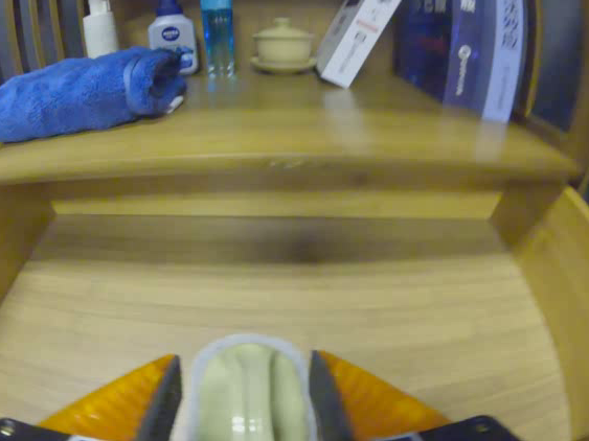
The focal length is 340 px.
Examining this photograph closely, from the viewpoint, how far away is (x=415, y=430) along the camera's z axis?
0.081 m

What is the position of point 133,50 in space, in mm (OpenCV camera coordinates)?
(-136, -177, 244)

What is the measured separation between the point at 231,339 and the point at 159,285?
3.21 inches

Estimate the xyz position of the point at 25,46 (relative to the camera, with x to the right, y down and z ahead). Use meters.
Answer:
(-0.286, -0.231, 0.241)

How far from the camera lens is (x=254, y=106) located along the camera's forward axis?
280 millimetres

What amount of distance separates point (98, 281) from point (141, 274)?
4.0 centimetres

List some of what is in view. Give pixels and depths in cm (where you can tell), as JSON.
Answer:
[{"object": "clear oval tray", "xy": [254, 420]}, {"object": "rolled blue towel", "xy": [83, 92], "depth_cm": 20.1}, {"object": "blue cap", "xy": [170, 6], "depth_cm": 33.7}, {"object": "countertop", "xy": [264, 144], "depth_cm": 20.7}, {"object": "saucer", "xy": [284, 69], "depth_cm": 37.8}, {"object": "white pump bottle", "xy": [99, 21], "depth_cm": 31.6}]

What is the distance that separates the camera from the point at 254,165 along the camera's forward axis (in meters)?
0.197

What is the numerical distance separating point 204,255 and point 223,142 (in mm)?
127

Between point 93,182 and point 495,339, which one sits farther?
point 93,182

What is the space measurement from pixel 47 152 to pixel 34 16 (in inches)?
9.75

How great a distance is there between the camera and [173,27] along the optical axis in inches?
13.85

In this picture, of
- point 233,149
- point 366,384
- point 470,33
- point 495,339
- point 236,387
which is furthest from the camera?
point 470,33

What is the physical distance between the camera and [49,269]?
0.257 meters

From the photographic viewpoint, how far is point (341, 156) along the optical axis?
0.661 feet

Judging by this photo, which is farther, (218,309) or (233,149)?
(218,309)

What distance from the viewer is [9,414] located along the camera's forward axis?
0.451ft

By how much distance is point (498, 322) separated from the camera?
24.2cm
